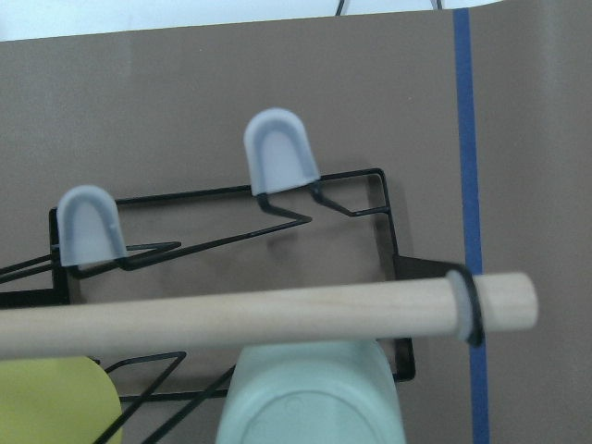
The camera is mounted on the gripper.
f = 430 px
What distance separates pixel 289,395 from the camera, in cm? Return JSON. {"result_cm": 12.8}
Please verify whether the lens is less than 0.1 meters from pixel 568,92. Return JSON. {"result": false}
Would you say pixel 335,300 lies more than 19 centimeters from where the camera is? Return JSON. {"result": false}
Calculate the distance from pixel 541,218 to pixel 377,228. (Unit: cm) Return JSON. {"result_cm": 10.2}
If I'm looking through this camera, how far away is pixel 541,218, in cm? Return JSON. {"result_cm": 27.0}
